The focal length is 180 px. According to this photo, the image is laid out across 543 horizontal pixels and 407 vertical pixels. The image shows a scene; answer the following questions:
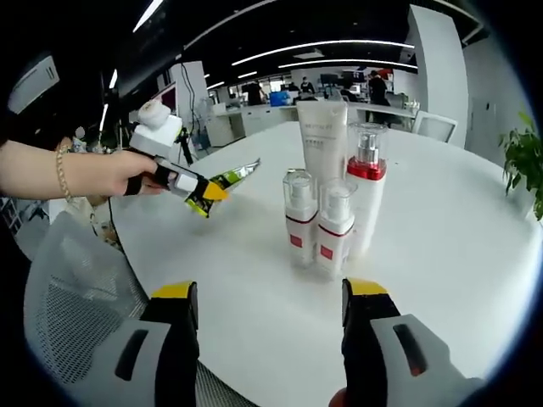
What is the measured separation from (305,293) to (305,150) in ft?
0.55

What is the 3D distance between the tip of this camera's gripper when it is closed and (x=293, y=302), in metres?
0.08

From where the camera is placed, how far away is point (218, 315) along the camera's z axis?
0.18 metres

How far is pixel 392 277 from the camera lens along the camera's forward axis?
0.18m

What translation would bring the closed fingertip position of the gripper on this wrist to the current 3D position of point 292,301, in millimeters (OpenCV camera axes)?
(16, 57, 57)

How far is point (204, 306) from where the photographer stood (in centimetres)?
19.0

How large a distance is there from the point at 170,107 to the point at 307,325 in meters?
0.88

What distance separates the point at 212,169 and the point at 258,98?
394.7 centimetres

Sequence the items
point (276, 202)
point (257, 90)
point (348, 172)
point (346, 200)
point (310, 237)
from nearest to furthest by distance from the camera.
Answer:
point (346, 200), point (348, 172), point (310, 237), point (276, 202), point (257, 90)

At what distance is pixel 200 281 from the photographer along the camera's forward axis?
22.4 cm

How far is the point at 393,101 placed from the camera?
8.127 ft

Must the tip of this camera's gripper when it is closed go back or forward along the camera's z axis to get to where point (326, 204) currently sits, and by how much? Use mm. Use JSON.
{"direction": "forward", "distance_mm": 24}

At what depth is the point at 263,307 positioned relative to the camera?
184 millimetres

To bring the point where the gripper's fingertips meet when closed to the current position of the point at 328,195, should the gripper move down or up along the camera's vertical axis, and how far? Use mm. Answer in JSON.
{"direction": "up", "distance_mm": 63}

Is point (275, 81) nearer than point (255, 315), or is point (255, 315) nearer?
point (255, 315)

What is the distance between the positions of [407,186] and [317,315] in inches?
14.09

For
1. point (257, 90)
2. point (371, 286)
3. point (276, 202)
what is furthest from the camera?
point (257, 90)

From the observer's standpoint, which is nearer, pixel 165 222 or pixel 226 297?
pixel 226 297

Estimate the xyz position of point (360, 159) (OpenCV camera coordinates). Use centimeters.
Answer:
(8.8, -4.3, 15.5)

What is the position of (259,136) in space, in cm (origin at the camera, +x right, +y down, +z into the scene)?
(-5.0, -35.1, 87.9)

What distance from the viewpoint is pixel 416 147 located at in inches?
20.77

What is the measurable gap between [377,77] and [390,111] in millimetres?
2077

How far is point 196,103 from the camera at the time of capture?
3572 millimetres

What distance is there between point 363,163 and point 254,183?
0.32m

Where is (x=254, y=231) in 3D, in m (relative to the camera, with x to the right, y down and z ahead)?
(-0.023, 0.045, 0.297)

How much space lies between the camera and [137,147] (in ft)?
0.63

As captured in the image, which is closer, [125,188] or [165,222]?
[125,188]
